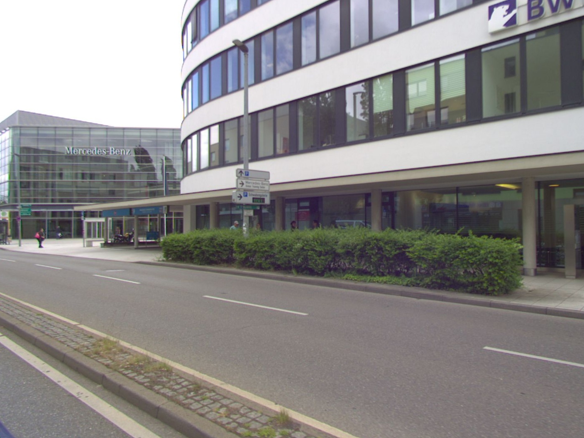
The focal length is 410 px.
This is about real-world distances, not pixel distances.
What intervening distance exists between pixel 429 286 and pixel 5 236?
1947 inches

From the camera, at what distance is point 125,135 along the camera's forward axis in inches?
2511

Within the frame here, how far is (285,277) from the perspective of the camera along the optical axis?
1371 centimetres

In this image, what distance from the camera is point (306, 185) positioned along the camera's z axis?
58.0ft

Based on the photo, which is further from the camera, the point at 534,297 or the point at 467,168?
the point at 467,168

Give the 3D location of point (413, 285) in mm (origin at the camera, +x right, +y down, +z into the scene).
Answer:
(3214, 1718, 10787)

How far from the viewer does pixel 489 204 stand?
36549 mm

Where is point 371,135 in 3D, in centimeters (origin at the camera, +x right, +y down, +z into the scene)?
(302, -306, 1547)

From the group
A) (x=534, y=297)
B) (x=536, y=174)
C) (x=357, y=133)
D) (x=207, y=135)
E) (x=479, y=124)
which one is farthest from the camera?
(x=207, y=135)

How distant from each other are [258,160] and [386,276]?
1117cm

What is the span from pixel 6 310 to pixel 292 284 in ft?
22.5

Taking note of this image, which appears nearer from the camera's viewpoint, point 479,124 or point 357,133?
point 479,124

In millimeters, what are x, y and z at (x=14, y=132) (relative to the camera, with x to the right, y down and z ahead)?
(-40563, -12337, 62979)

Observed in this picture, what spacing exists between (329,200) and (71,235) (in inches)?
2223

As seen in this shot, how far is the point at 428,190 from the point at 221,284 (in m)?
7.52

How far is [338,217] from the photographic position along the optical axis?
162 ft

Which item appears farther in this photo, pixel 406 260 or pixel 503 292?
pixel 406 260

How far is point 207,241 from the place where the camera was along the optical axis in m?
16.1

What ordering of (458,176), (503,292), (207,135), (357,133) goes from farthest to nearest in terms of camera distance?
(207,135), (357,133), (458,176), (503,292)

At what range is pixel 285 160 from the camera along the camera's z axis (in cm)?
1877

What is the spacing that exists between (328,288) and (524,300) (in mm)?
4796

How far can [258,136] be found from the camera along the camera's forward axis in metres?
20.3

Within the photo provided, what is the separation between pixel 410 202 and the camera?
1737 centimetres
